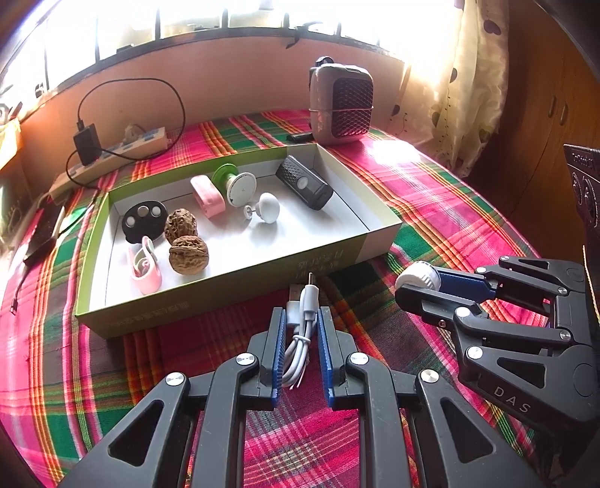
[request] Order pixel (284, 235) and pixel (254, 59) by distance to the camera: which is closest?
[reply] Pixel (284, 235).
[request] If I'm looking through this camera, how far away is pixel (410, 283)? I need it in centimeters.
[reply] 13.0 centimeters.
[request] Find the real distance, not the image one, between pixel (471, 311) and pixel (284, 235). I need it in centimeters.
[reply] 15.0 centimeters.
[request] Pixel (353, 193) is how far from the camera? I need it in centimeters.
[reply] 21.2 centimeters.
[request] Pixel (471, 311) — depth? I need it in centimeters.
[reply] 9.2 centimeters.
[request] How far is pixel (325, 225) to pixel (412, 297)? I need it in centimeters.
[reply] 10.5 centimeters.
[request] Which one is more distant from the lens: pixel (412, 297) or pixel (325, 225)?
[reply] Pixel (325, 225).
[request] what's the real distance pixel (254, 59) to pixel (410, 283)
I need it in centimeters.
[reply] 51.8 centimeters.
